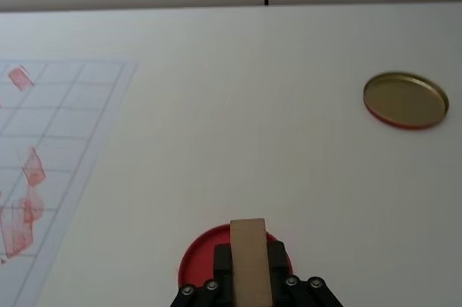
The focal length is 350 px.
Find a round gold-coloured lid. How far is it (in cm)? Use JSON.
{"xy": [405, 99], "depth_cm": 29.0}
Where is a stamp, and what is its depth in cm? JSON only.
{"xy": [249, 272], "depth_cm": 15.8}
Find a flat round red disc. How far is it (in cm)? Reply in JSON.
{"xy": [197, 261], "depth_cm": 20.6}
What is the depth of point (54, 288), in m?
0.206
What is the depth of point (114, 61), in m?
0.332
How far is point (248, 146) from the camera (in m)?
0.269
